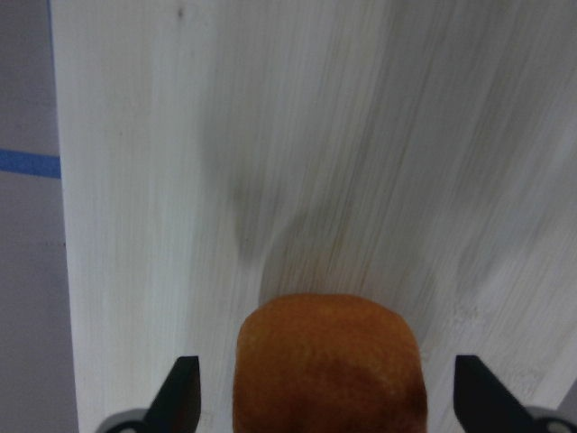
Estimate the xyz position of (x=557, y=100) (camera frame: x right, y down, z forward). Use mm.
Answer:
(92, -41, 144)

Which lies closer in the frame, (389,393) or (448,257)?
(389,393)

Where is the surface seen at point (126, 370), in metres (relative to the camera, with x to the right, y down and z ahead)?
(-0.081, 0.075, 0.206)

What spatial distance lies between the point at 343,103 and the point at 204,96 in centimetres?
4.9

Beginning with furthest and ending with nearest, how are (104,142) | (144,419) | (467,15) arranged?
(104,142) → (467,15) → (144,419)

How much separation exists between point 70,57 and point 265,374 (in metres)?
0.13

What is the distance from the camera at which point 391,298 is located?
0.596 feet

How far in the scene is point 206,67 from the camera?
143mm

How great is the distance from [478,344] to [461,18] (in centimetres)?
13.8

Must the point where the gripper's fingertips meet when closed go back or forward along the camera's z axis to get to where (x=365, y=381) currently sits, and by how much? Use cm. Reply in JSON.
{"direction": "back", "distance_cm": 3.3}

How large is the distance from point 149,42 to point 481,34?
11.0 cm

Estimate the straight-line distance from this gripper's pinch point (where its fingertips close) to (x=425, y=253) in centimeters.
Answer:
6.2

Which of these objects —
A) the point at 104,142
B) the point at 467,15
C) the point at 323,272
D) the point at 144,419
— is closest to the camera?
the point at 144,419

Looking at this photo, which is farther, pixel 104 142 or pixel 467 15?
pixel 104 142

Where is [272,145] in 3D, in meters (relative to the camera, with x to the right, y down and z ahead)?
(-0.007, -0.027, 0.154)

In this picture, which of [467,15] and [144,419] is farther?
[467,15]

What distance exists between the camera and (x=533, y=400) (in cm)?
20.6

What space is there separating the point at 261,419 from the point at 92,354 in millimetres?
113

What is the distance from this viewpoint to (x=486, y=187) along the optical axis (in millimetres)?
159

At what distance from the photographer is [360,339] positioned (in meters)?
0.14

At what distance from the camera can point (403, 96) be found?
145 millimetres

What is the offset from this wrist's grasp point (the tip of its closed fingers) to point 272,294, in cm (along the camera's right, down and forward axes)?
(-2.0, -2.4, 2.3)

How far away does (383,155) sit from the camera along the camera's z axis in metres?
0.15

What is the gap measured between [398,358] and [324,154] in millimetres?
75

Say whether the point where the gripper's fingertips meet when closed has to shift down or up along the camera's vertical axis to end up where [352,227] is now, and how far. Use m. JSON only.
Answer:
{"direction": "up", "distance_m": 0.054}

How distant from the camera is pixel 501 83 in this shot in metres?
0.14

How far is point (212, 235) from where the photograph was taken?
0.563ft
